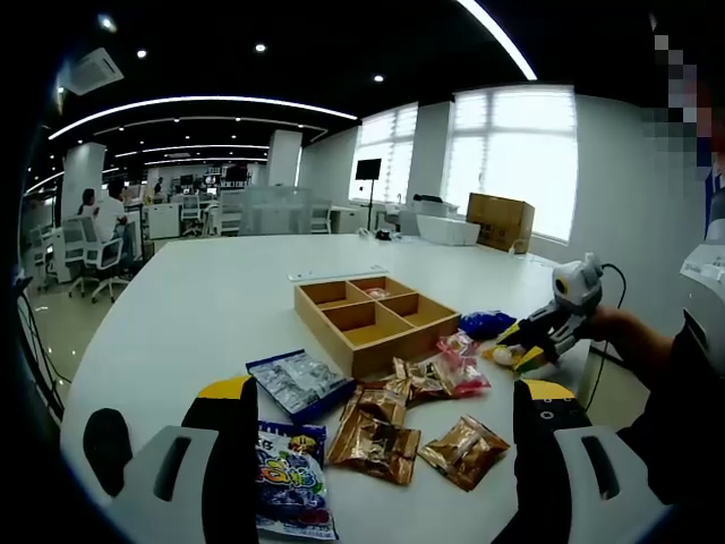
How far into the scene is the spot at (335,230), counting from the camera?
A) 3.58 metres
B) 7.58 metres
Answer: A
i need the depth for the spot at (545,167)
A) 4.01 metres
B) 1.89 metres
Answer: B
distance camera the spot at (330,241)
A) 1.84 metres
B) 1.03 metres
Answer: B
Which of the spot at (378,138) and the spot at (501,136) is at the greater distance from the camera?
A) the spot at (378,138)
B) the spot at (501,136)
Answer: A
Can you tell how far the spot at (307,274) is from the camera?
A) 0.42 metres
B) 0.59 metres
C) 0.30 metres
D) 0.83 metres
Answer: B
Find the depth of the spot at (316,183).
A) 9.90 metres
B) 5.80 metres
Answer: B
What's the straight distance from the spot at (316,183) over to the spot at (378,138)?
A) 3.68 metres
B) 5.43 metres
C) 2.49 metres
Answer: C
